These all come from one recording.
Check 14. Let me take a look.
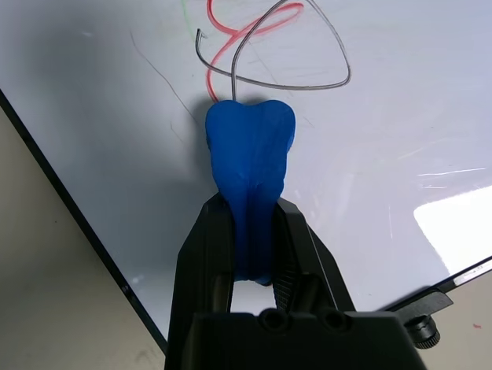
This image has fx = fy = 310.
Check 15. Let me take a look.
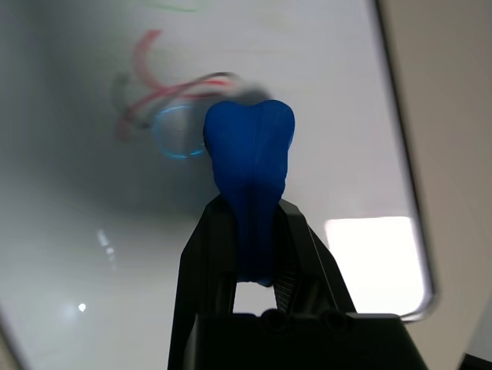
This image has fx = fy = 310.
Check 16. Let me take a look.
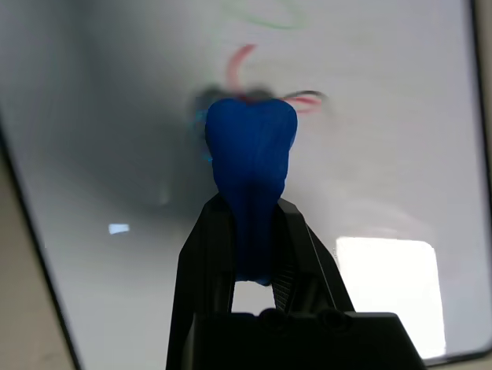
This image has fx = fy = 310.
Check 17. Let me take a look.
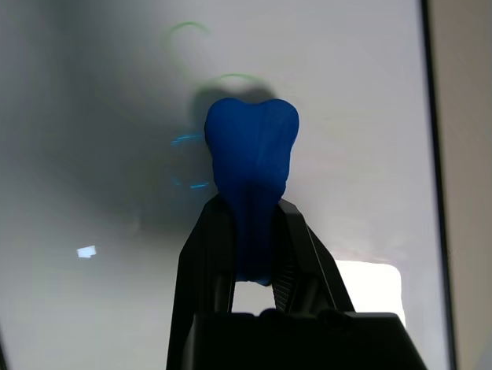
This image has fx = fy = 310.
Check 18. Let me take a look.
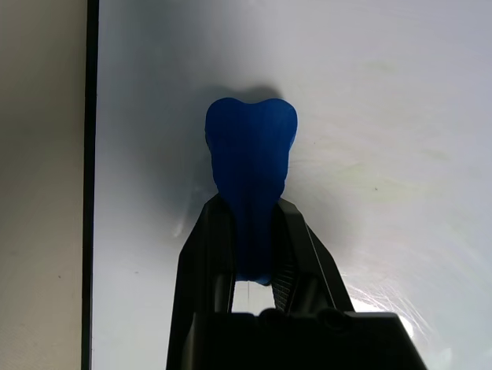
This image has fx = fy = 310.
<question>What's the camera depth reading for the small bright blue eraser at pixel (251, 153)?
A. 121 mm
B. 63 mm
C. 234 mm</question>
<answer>A.</answer>
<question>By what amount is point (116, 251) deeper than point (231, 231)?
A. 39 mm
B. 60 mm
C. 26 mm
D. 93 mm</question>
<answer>B.</answer>
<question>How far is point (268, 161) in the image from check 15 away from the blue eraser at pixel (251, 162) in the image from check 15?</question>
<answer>7 mm.</answer>
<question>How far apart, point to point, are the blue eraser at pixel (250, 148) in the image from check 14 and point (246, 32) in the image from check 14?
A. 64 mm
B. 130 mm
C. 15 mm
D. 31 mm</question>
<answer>A.</answer>
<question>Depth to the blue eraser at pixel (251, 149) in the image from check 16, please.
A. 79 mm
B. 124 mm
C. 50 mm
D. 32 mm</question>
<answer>B.</answer>
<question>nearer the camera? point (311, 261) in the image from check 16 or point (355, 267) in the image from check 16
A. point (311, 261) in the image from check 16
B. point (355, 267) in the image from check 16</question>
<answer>A.</answer>
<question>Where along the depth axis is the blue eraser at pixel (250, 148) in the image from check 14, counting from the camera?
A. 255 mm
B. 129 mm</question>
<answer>B.</answer>
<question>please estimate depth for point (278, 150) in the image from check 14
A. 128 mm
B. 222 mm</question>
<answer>A.</answer>
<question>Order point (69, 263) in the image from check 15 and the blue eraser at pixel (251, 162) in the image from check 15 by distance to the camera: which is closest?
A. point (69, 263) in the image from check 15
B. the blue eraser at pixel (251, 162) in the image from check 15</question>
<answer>B.</answer>
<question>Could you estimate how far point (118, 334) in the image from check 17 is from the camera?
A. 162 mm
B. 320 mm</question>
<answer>A.</answer>
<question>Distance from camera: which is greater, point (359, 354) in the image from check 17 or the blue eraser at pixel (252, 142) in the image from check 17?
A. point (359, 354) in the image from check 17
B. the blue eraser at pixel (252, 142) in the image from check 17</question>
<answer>B.</answer>
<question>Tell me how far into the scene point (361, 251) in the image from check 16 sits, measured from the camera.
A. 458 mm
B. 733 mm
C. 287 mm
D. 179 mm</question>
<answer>D.</answer>
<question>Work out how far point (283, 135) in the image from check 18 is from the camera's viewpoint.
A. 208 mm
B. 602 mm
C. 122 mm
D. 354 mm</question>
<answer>C.</answer>
